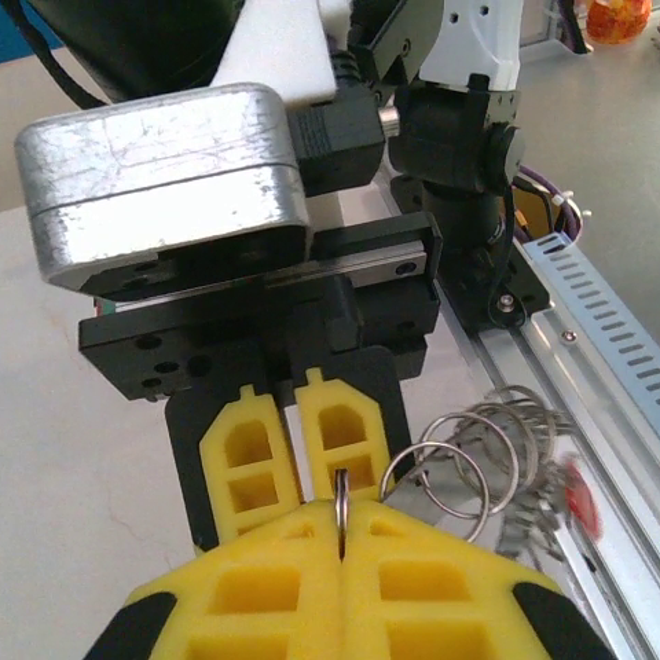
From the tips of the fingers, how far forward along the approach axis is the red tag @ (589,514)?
169 mm
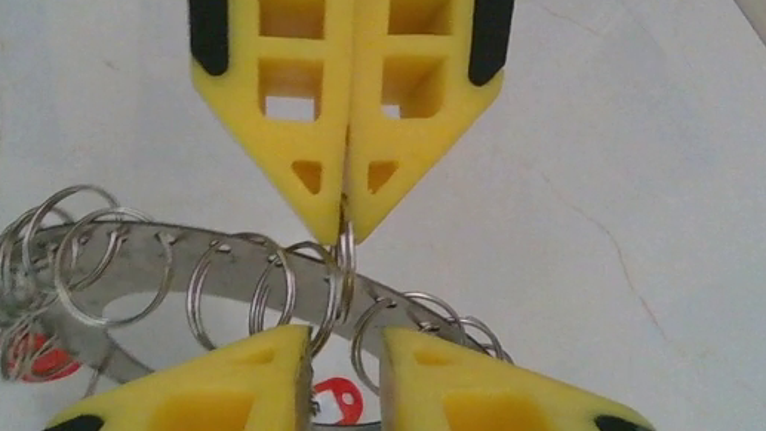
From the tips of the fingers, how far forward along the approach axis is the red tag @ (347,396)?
114 mm
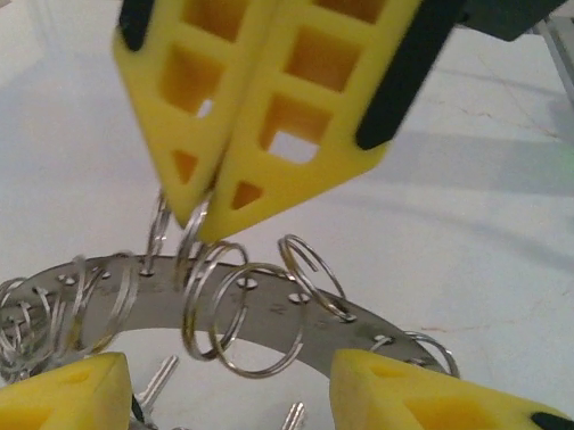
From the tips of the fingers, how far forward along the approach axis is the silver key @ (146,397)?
90 mm
